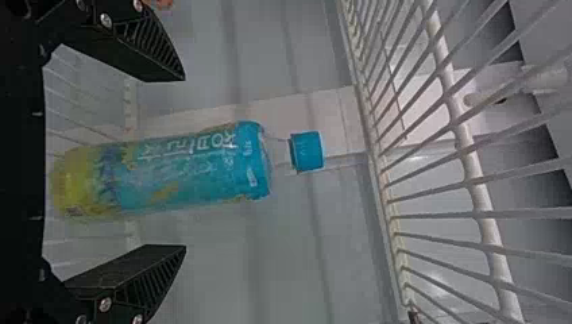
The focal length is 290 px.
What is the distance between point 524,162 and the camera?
34.1 cm

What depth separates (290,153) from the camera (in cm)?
23.1

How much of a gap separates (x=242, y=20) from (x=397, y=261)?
0.358 meters

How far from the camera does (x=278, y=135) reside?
1.162 feet

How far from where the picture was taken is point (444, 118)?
13.09 inches

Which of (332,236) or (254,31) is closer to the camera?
(332,236)

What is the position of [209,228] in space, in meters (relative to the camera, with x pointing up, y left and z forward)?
(-0.082, 0.097, 0.350)

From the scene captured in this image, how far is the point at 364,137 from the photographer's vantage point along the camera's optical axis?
348mm

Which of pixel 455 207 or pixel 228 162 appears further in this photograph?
pixel 455 207

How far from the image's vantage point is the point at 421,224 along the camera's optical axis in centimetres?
33.2

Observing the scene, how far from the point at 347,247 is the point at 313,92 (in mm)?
191

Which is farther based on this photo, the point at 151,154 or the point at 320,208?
the point at 320,208

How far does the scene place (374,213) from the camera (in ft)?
1.133

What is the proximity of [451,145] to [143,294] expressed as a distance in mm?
347

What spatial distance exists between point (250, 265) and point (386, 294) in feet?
0.525

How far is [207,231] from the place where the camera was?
1.147 ft

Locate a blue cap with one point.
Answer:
[308, 150]

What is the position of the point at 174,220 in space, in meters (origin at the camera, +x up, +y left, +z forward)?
(-0.073, 0.140, 0.353)
